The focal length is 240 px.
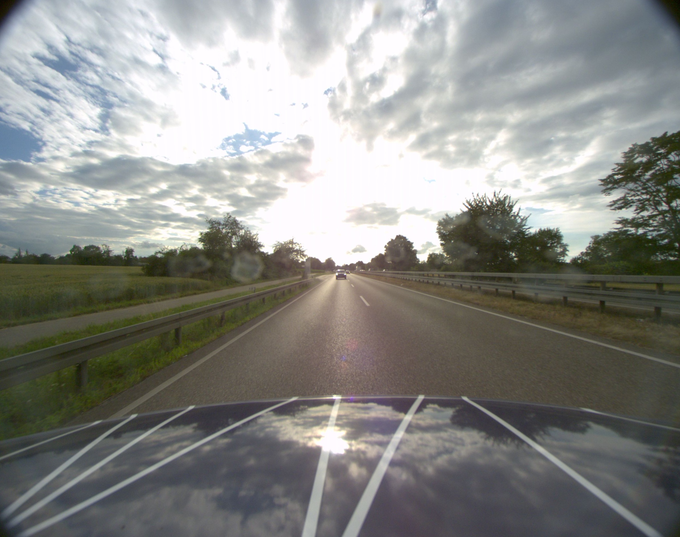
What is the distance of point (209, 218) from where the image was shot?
4272 cm

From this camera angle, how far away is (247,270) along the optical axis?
33.0 m

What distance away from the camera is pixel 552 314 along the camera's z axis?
25.5ft

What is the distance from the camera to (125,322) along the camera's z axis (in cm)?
891

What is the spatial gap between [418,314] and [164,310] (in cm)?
1210

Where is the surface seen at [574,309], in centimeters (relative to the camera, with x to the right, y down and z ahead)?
(885, 154, 925)

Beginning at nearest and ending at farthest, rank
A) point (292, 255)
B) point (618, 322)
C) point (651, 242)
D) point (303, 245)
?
point (618, 322), point (651, 242), point (292, 255), point (303, 245)

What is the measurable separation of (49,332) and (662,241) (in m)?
31.7

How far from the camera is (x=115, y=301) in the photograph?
43.1 ft

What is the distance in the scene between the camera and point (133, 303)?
13318mm

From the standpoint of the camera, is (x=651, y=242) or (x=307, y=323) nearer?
(x=307, y=323)

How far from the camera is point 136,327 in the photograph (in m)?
8.58

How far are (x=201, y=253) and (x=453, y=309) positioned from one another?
27104 millimetres

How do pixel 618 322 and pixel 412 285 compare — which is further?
pixel 412 285

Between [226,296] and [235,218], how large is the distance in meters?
29.7

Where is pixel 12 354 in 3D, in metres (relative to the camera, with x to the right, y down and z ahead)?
(-7.88, 2.06, 5.82)

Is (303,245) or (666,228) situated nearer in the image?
(666,228)

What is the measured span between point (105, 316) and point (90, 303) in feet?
5.83

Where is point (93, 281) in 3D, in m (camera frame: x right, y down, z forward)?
(-16.60, 0.86, 16.37)

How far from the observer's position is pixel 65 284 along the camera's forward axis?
13615 mm

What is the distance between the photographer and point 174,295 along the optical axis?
17659mm

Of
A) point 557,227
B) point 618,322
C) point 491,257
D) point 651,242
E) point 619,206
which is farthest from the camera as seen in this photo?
point 557,227

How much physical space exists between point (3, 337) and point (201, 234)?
23755mm
